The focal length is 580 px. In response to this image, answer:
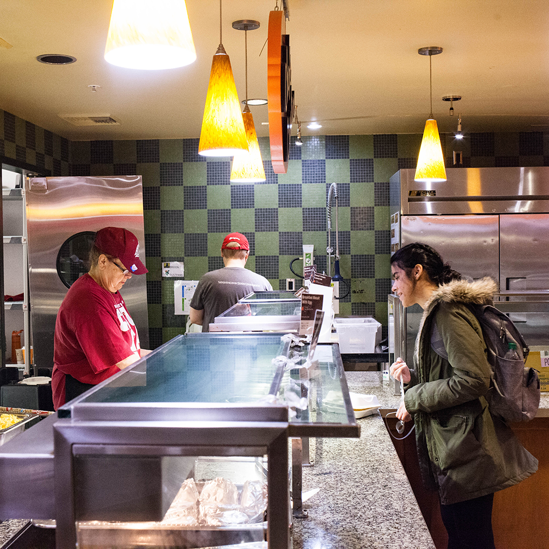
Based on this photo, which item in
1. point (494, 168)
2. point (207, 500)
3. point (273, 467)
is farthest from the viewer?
point (494, 168)

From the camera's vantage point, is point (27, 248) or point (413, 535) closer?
point (413, 535)

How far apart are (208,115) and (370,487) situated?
1.36 m

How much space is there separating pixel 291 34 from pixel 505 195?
8.84ft

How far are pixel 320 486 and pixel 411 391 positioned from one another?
1.70ft

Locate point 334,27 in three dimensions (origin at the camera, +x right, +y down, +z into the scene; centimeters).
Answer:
(30, -126, 293)

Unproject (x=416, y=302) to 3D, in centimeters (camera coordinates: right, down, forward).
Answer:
(62, 12, 249)

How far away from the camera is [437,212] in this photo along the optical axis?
4891 mm

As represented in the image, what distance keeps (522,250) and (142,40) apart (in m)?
4.37

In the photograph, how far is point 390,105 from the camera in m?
4.52

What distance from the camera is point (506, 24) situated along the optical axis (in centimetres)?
292

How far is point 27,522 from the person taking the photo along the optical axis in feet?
5.15

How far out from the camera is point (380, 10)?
2.74 metres

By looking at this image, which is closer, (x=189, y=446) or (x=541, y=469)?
(x=189, y=446)

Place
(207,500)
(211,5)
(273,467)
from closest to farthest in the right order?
1. (273,467)
2. (207,500)
3. (211,5)

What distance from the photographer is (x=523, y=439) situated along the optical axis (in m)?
3.11

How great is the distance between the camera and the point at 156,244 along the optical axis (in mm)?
5754

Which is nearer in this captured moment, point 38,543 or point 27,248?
point 38,543

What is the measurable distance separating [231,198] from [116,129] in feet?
4.07

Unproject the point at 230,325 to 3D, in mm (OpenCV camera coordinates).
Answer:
(-188, 218, 2445)

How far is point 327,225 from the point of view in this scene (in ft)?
18.4

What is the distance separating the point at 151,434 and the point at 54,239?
13.6 feet

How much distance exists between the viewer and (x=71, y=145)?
18.8 ft
